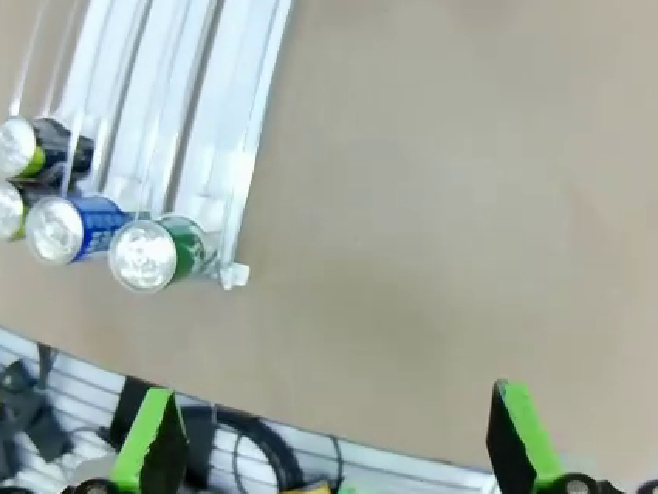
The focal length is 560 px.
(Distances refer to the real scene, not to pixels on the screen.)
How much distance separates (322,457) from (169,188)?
15.33 inches

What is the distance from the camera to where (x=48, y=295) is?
0.55 metres

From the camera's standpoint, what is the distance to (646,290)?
487mm

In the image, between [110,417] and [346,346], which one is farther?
[110,417]

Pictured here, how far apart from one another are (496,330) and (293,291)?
19.2 cm

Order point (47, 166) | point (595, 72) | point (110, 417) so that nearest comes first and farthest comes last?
point (47, 166)
point (595, 72)
point (110, 417)

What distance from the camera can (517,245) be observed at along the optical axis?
1.627ft

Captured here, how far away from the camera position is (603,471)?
50.6cm

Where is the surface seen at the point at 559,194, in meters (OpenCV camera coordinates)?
(0.212, -0.047, 0.488)

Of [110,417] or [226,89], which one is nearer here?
[226,89]

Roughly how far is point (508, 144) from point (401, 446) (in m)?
0.30

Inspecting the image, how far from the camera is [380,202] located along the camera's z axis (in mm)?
505

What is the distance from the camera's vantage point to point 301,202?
0.51 m

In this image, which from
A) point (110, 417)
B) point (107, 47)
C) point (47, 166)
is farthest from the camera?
point (110, 417)

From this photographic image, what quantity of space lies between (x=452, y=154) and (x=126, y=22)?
1.131 ft

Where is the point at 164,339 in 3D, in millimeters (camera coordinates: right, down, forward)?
(-162, 92, 536)

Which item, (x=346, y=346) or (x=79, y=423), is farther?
(x=79, y=423)

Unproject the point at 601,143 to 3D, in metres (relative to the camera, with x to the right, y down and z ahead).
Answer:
(0.255, -0.096, 0.481)

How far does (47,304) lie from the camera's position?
0.55 m

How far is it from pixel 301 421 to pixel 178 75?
1.154 feet

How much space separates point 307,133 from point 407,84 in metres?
0.10

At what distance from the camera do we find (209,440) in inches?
26.81

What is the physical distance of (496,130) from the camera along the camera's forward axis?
0.49 metres
